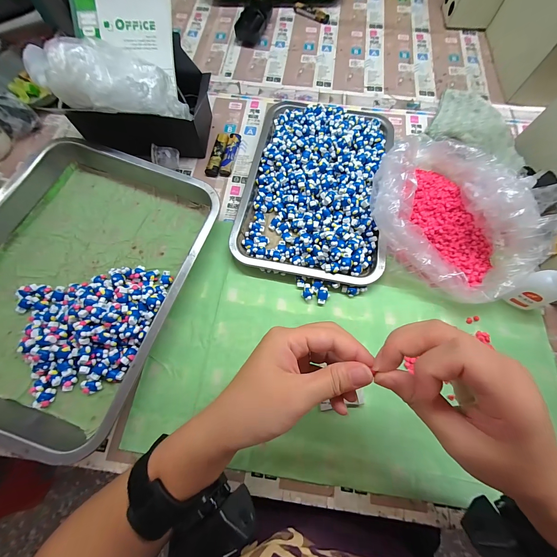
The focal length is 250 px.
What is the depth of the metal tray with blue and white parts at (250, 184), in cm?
38.1
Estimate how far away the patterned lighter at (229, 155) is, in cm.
41.6
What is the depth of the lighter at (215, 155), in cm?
41.7
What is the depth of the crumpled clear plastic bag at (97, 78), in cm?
33.2
